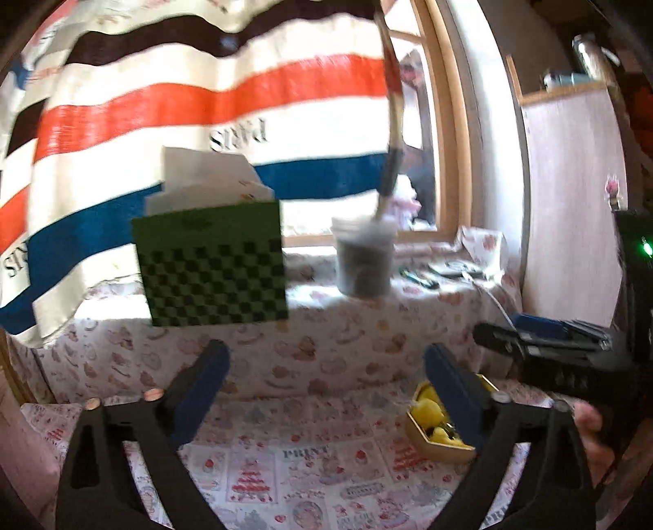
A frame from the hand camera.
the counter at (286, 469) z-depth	209 mm
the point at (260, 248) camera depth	245 mm
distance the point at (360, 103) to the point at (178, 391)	318 mm
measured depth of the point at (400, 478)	188 mm
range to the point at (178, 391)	70 mm
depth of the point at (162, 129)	238 mm
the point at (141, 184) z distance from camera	234 mm
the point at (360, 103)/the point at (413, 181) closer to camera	the point at (360, 103)
